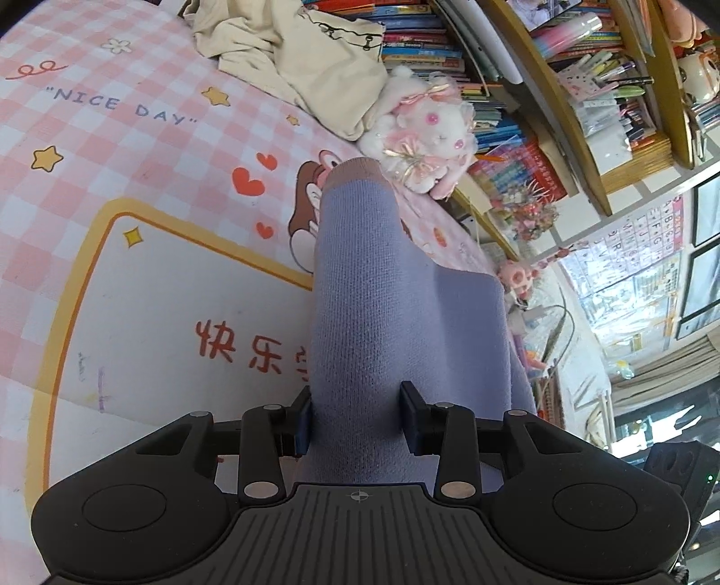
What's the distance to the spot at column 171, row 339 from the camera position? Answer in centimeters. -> 17.3cm
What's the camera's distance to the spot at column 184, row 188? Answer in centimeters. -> 21.6cm
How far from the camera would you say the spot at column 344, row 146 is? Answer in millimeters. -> 432mm
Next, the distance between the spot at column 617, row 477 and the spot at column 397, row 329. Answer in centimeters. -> 10.4cm
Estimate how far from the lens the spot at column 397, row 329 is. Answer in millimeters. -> 143mm
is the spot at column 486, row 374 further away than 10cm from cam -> Yep
